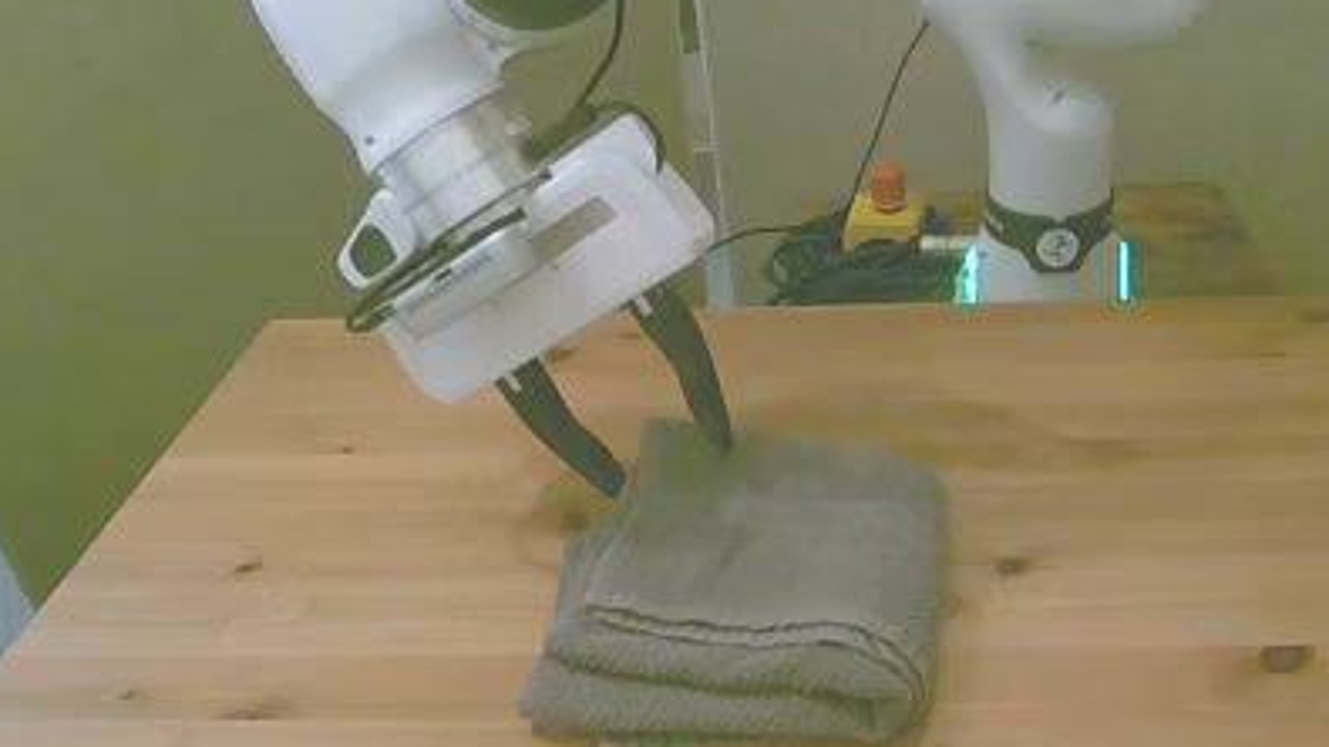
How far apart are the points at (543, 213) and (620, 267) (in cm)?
4.8
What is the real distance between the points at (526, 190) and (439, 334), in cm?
10.7
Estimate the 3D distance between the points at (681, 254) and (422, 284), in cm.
15.1
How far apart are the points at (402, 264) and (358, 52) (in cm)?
11.5
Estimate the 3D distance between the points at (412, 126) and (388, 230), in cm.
6.2
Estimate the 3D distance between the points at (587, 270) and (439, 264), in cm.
8.4
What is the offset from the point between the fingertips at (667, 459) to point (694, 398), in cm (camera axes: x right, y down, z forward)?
2.0, -3.4, -3.5
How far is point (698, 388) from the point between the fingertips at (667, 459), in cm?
6.0
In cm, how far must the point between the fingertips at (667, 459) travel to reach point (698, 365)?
6.8
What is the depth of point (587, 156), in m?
0.667
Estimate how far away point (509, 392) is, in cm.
74.9
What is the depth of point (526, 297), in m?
0.711
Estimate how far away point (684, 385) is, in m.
0.719
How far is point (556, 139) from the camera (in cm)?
68.1
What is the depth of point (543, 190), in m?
0.681
